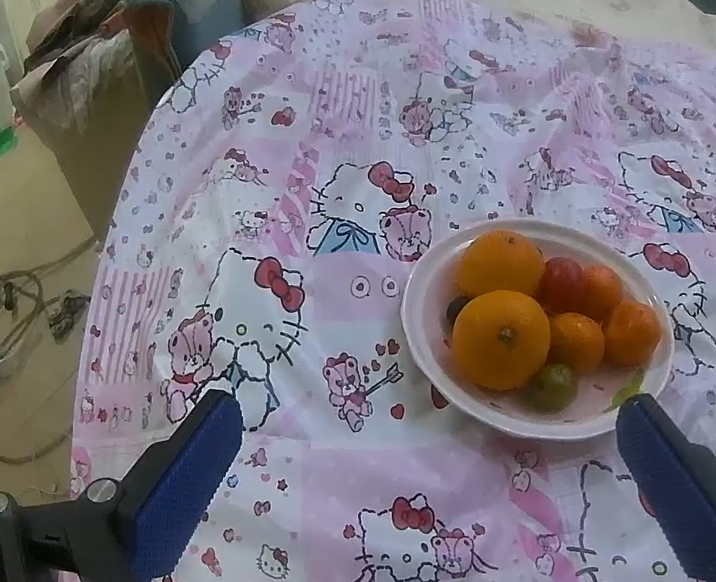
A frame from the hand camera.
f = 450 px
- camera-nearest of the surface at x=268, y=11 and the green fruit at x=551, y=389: the green fruit at x=551, y=389
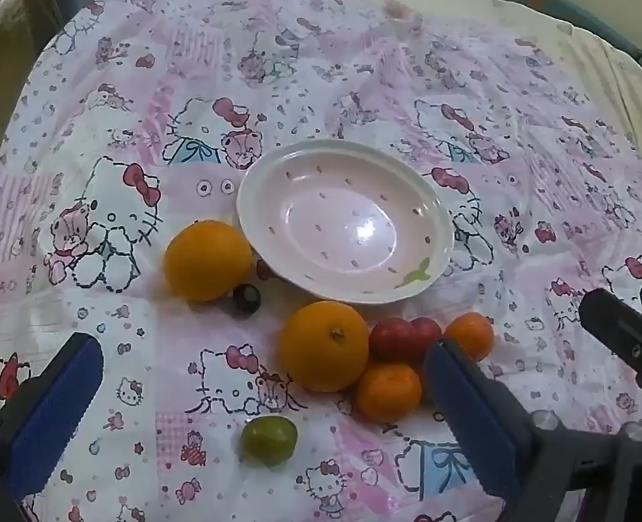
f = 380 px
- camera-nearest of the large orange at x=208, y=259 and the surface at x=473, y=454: the surface at x=473, y=454
